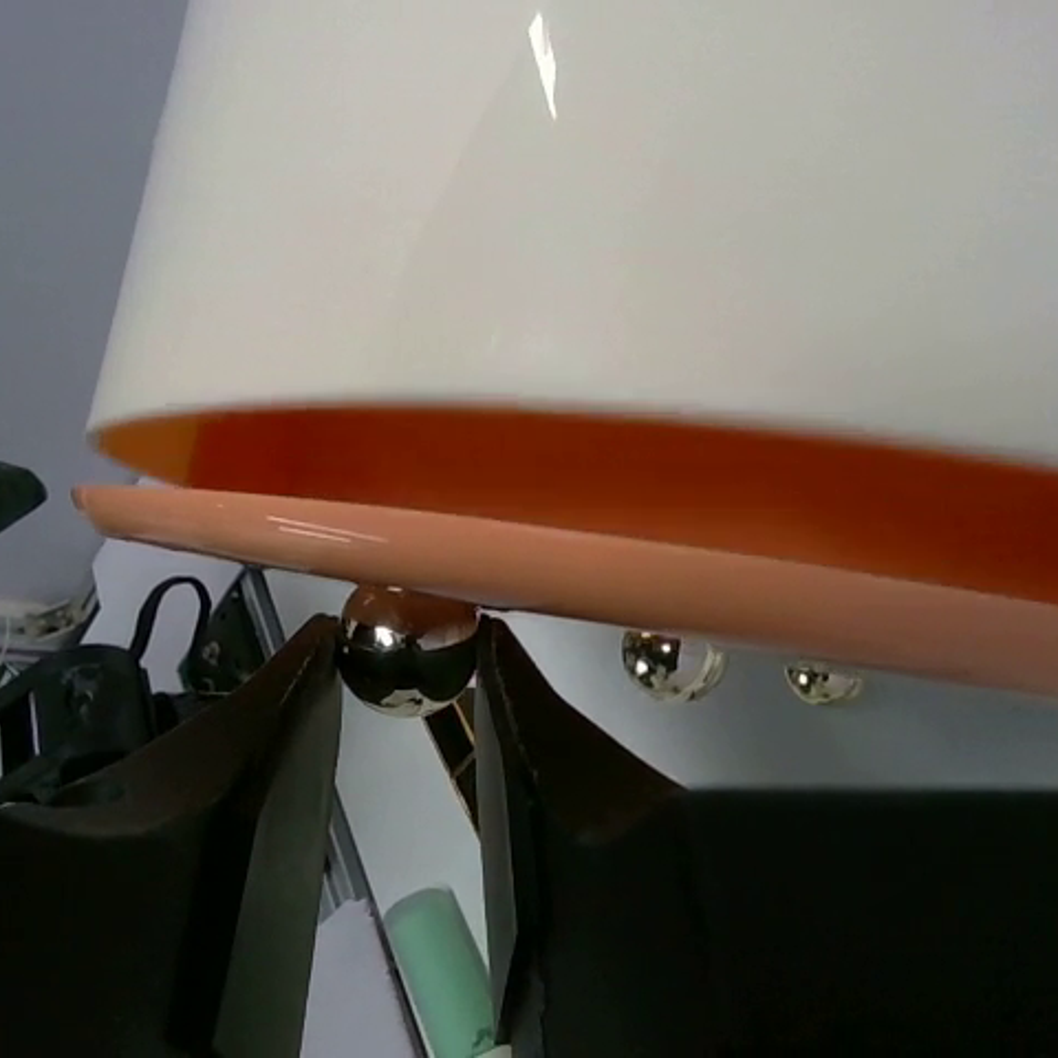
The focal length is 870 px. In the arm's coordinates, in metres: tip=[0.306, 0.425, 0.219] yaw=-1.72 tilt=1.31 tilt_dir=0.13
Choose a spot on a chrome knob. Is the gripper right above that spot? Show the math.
Chrome knob: pixel (406, 640)
Going straight down, the gripper lands at: (871, 720)
Offset right in the picture: about 0.016 m (as if seen from straight overhead; perspective puts the point's pixel left of the landing spot)
Offset up in the picture: about -0.005 m (as if seen from straight overhead; perspective puts the point's pixel above the landing spot)
Picture right, in the arm's axes = (cos(yaw), sin(yaw)) = (cos(-1.72), sin(-1.72)) = (-0.149, -0.989)
Picture up, in the arm's axes = (-sin(yaw), cos(yaw)) = (0.989, -0.149)
Move = offset right * picture right + offset up * picture up = 0.016 * (-0.149, -0.989) + (-0.005) * (0.989, -0.149) = (-0.007, -0.015) m
Target = tip + move = (0.306, 0.425) + (-0.007, -0.015) = (0.299, 0.410) m
Length of the move = sqrt((-0.007)^2 + (-0.015)^2) = 0.017 m
Lined up (within 0.02 m)? 0.017 < 0.02, so yes
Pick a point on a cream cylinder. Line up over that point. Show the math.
Cream cylinder: pixel (668, 219)
Going straight down, the gripper lands at: (871, 720)
Offset right in the picture: about 0.081 m (as if seen from straight overhead; perspective puts the point's pixel left of the landing spot)
Offset up in the picture: about 0.017 m
Picture right, in the arm's axes = (cos(yaw), sin(yaw)) = (cos(-1.72), sin(-1.72)) = (-0.149, -0.989)
Picture up, in the arm's axes = (-sin(yaw), cos(yaw)) = (0.989, -0.149)
Move = offset right * picture right + offset up * picture up = 0.081 * (-0.149, -0.989) + 0.017 * (0.989, -0.149) = (0.005, -0.083) m
Target = tip + move = (0.306, 0.425) + (0.005, -0.083) = (0.311, 0.342) m
Length of the move = sqrt(0.005^2 + (-0.083)^2) = 0.083 m
Lined up before the move (within 0.02 m)? 0.083 >= 0.02, so no
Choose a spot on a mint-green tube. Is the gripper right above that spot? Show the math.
Mint-green tube: pixel (444, 970)
Going straight down, the gripper lands at: (871, 720)
Offset right in the picture: about -0.185 m
Offset up in the picture: about -0.096 m
Picture right, in the arm's axes = (cos(yaw), sin(yaw)) = (cos(-1.72), sin(-1.72)) = (-0.149, -0.989)
Picture up, in the arm's axes = (-sin(yaw), cos(yaw)) = (0.989, -0.149)
Move = offset right * picture right + offset up * picture up = -0.185 * (-0.149, -0.989) + (-0.096) * (0.989, -0.149) = (-0.067, 0.197) m
Target = tip + move = (0.306, 0.425) + (-0.067, 0.197) = (0.239, 0.622) m
Length of the move = sqrt((-0.067)^2 + 0.197^2) = 0.208 m
Lined up (within 0.02 m)? 0.208 >= 0.02, so no
